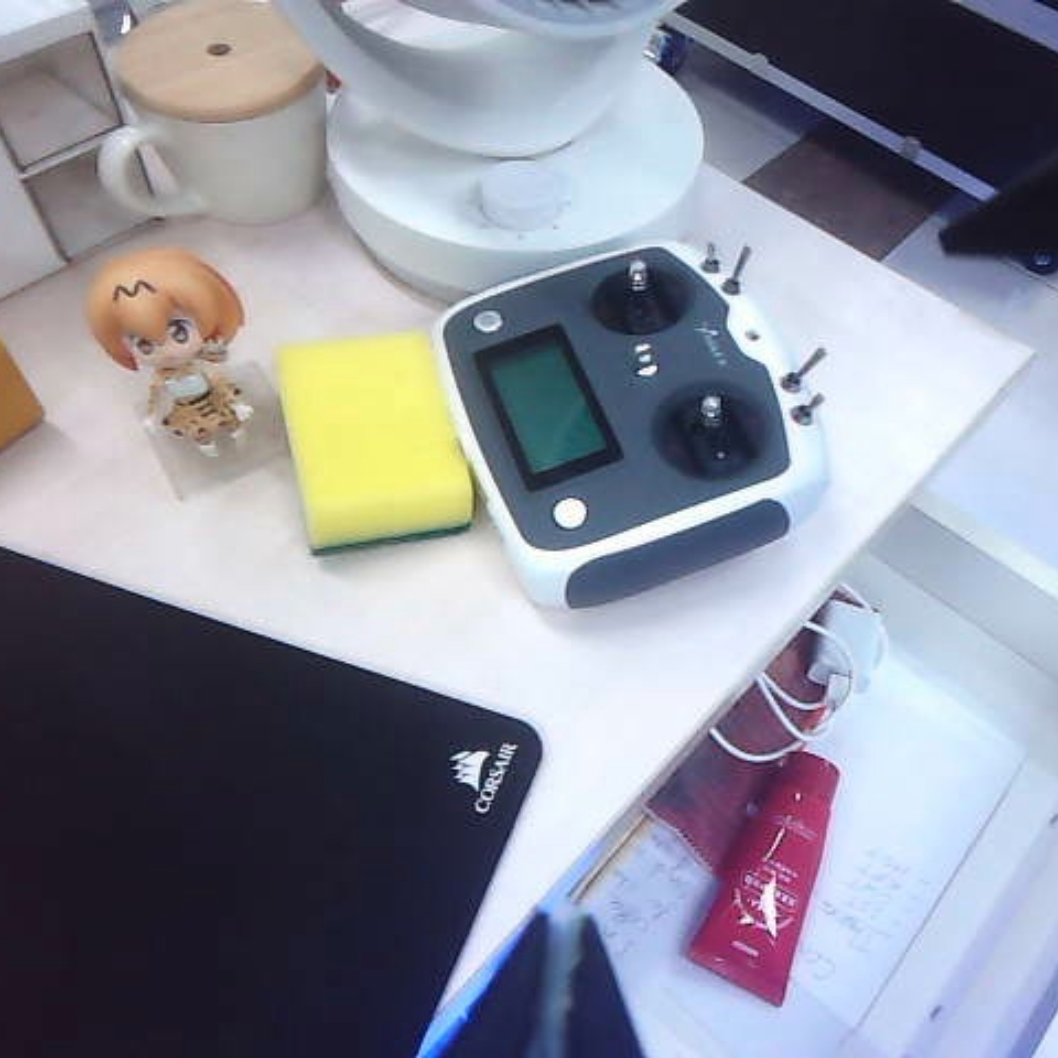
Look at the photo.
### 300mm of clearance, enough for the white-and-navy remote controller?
yes

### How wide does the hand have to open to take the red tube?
45mm

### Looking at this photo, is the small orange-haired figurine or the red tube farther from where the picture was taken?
the red tube

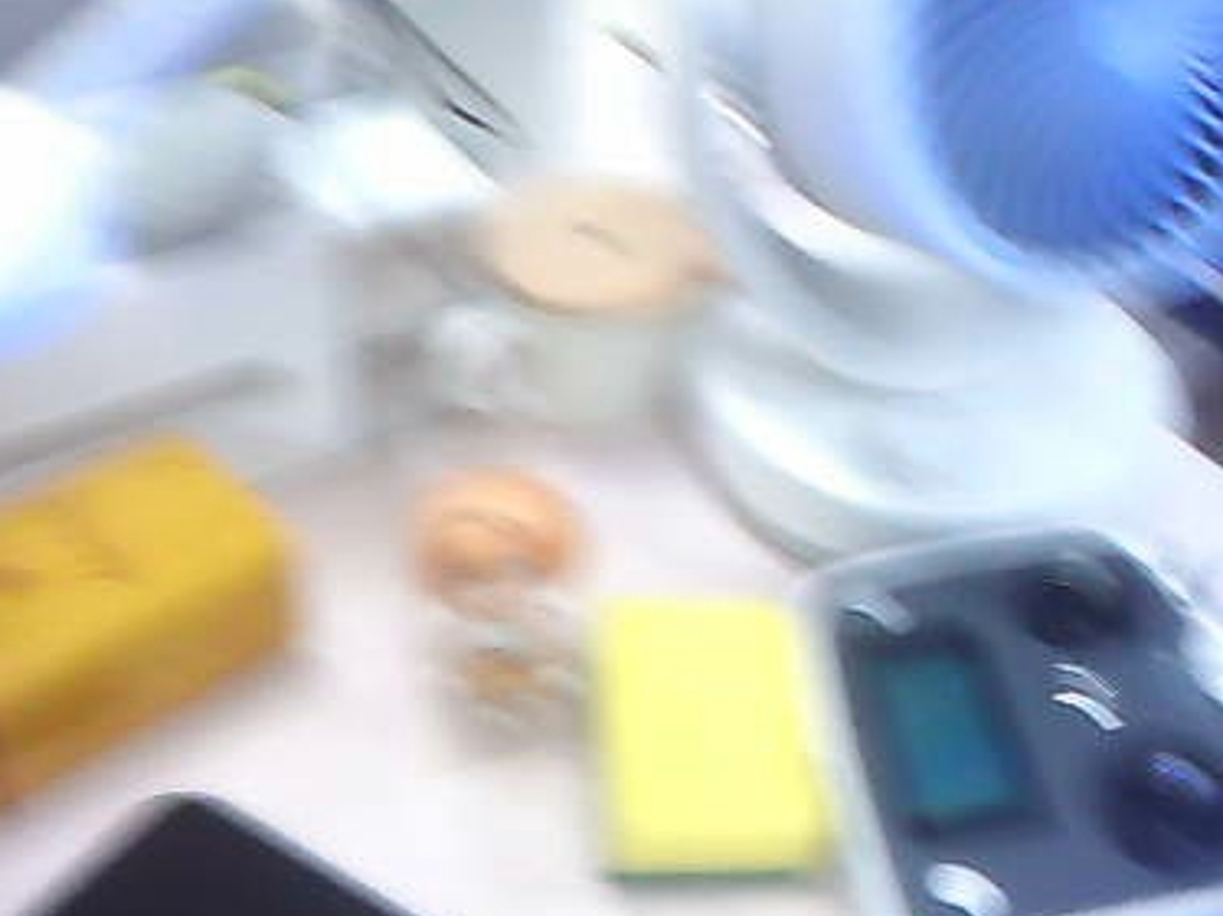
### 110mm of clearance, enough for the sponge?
yes

